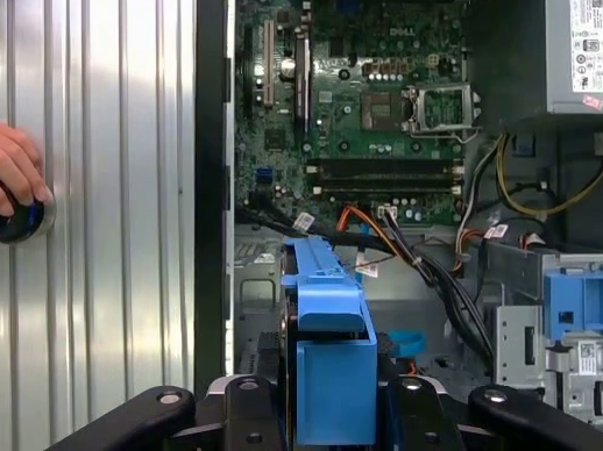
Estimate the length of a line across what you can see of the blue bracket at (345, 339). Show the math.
Real span ≈ 2.1 cm
Opposite edges: (297, 344), (376, 337)
Apparent span = √((376 - 297)² + (344 - 337)²) = 79 px
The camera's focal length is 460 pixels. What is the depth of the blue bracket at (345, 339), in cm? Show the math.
Depth = focal length × real span / apparent span = 460 × 2.1 / 79 = 12.2 cm
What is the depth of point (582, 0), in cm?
34.4
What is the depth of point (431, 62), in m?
0.470
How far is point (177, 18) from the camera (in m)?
0.497
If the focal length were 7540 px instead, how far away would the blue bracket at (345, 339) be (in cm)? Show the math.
Depth = focal length × real span / apparent span = 7540 × 2.1 / 79 = 200.4 cm
